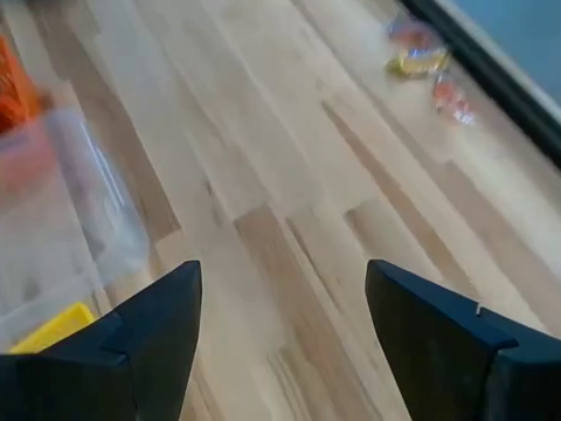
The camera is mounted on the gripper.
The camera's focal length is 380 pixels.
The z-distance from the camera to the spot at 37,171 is 0.371 m.
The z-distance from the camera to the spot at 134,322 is 0.066 m.
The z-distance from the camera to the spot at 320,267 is 0.333 m.
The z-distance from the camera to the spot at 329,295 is 0.325 m.
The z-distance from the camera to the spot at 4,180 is 0.357 m.
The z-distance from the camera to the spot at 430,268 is 0.328 m.
